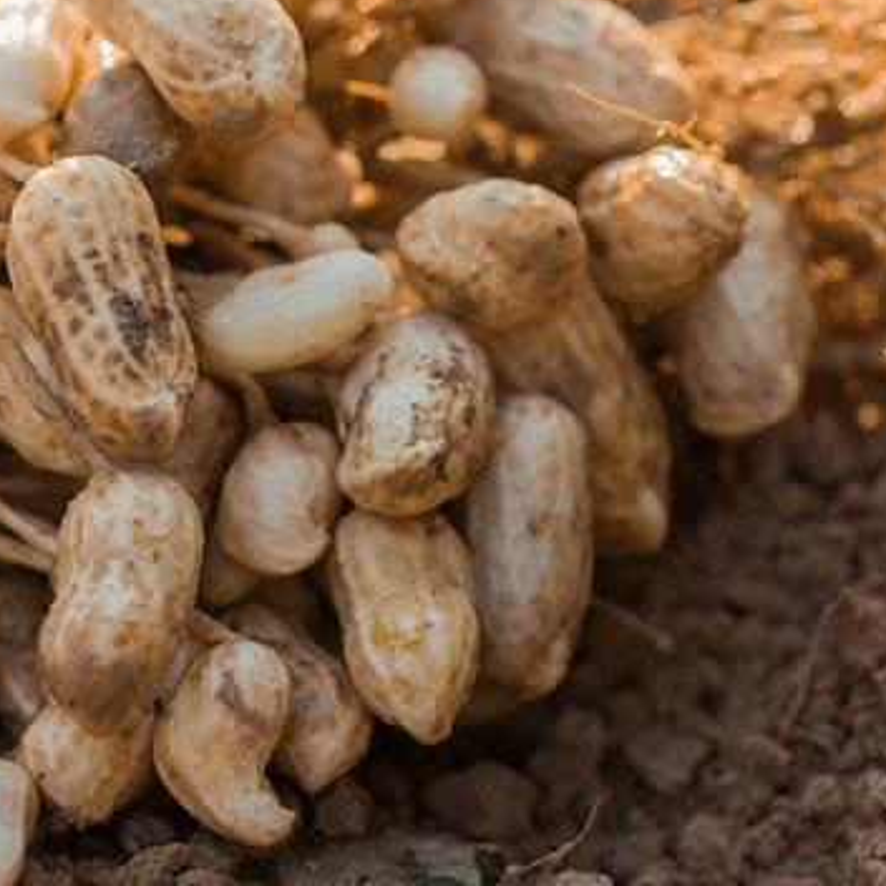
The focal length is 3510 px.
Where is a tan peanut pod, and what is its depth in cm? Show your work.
Location: (532, 544)
Endpoints: (524, 695), (537, 396)
Span in pixels = √((537 - 524)² + (695 - 396)²) = 299 px
True span ≈ 3.8 cm
Depth = focal length · true span / span in pixels = 3510 · 3.8 / 299 = 44.6 cm
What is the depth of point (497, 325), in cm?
44.0
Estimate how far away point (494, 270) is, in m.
0.434
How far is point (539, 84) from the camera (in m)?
0.473
